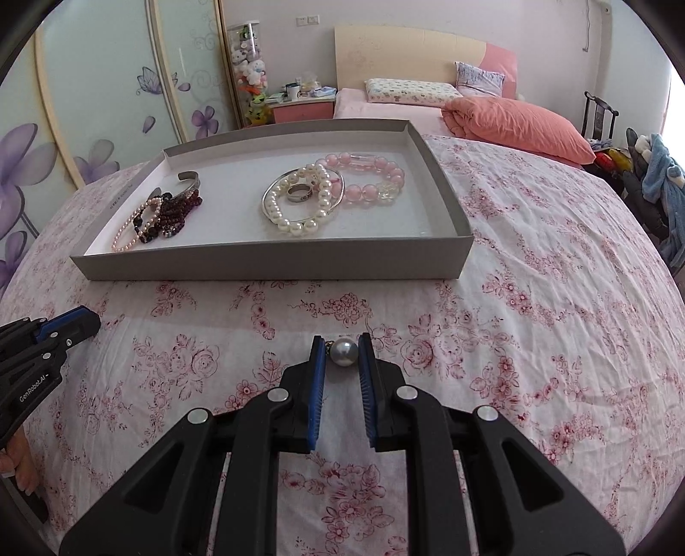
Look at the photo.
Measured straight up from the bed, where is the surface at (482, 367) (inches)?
0.0

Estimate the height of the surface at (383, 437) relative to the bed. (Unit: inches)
1.8

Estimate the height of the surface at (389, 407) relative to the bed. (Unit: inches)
1.6

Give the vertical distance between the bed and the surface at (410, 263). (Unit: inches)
0.7

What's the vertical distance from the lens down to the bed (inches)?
4.8

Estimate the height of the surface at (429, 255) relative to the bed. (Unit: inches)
0.9

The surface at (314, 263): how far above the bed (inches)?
0.7

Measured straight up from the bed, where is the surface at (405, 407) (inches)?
1.7

